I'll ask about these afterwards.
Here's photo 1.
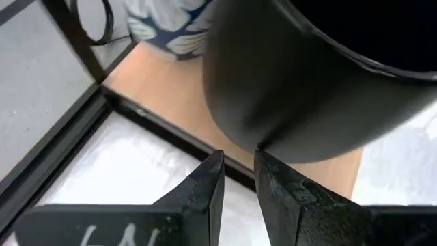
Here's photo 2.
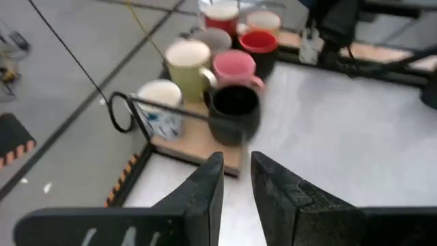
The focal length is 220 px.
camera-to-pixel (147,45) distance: 223.2 centimetres
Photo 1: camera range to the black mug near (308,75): 6.9 centimetres
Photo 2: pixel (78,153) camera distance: 147.9 centimetres
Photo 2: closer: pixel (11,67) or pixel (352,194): pixel (352,194)
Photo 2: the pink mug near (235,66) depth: 48.5 centimetres
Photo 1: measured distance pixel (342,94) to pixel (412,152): 24.5 centimetres
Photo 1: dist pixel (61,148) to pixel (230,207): 14.0 centimetres
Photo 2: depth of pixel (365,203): 43.4 centimetres
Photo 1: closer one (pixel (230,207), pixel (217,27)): pixel (217,27)
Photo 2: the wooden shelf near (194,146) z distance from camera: 46.5 centimetres
